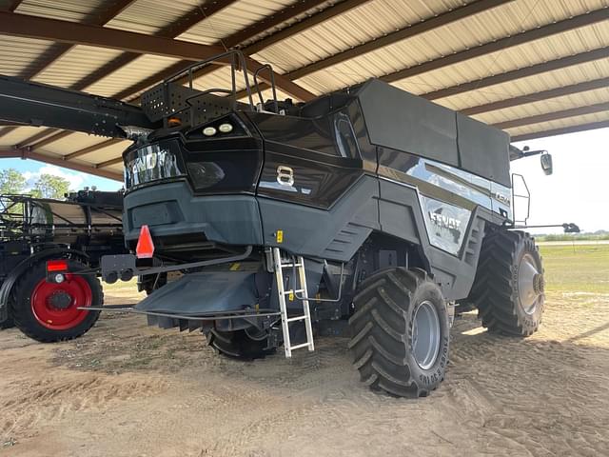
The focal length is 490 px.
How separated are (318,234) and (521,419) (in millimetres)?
2024

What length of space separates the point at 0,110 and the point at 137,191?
2249mm

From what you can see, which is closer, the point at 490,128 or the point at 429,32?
the point at 490,128

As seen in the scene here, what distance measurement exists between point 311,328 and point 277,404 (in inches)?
27.9

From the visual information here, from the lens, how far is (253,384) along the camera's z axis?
4715 mm

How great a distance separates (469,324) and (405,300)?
415 centimetres

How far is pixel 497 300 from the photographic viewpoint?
6.33m

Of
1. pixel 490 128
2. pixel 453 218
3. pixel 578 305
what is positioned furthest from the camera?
pixel 578 305

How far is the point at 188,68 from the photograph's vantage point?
413 centimetres

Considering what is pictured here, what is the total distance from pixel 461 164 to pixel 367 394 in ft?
9.28

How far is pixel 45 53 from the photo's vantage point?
35.3 feet

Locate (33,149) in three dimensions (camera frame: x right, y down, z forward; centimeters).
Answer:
(-1079, -317, 1941)

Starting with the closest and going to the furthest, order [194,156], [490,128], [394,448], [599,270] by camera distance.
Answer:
[394,448], [194,156], [490,128], [599,270]

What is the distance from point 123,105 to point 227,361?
332 cm

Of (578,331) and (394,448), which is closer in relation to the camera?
(394,448)

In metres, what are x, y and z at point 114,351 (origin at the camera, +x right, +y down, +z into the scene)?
(-2.53, 1.65, 6.50)

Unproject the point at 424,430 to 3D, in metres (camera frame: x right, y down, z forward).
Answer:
(0.84, 1.41, 3.40)

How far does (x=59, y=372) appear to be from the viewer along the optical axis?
17.9 feet

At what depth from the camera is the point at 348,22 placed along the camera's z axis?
9.78 meters

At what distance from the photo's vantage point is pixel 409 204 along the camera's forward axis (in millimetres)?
4574

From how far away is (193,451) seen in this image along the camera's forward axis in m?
3.16

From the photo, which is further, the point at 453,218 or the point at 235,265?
the point at 453,218

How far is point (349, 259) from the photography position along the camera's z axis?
4.16m
